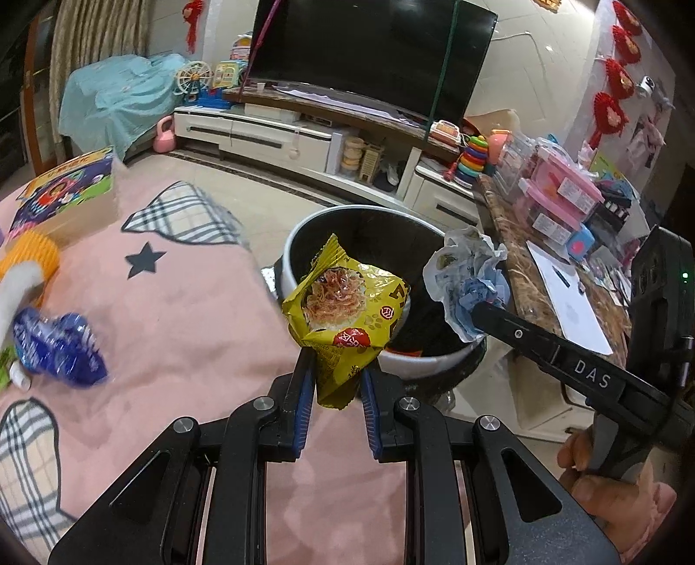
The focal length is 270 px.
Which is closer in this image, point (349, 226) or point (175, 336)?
point (175, 336)

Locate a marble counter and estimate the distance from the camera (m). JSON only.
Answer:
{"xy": [521, 269], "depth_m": 0.391}

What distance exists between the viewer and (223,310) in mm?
199

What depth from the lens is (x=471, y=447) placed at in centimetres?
6.2

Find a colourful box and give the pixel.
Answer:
(64, 191)

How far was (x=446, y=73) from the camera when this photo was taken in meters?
0.82

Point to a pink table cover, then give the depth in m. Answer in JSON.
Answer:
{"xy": [182, 304], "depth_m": 0.195}

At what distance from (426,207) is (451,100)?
536mm

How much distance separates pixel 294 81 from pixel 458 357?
59.95 inches

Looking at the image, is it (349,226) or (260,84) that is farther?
(260,84)

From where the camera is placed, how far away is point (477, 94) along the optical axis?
3.016ft

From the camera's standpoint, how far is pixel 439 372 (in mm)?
180

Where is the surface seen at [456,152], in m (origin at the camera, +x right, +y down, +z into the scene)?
(0.521, -0.574, 0.960)

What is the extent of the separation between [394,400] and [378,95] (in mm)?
1364

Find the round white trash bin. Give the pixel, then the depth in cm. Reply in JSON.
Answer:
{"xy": [300, 234], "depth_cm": 24.8}

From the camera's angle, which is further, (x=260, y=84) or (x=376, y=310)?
(x=260, y=84)

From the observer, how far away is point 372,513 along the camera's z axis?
122 millimetres

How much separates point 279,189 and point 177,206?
109.0 centimetres

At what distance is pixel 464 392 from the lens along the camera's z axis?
58.8 centimetres

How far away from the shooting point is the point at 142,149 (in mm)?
1268

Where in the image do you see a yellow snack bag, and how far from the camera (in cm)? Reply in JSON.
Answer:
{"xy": [347, 312], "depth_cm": 10.4}

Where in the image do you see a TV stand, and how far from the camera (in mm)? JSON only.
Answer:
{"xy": [304, 134], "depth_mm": 1128}

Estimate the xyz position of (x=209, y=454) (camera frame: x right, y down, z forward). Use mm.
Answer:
(-39, 52, 64)
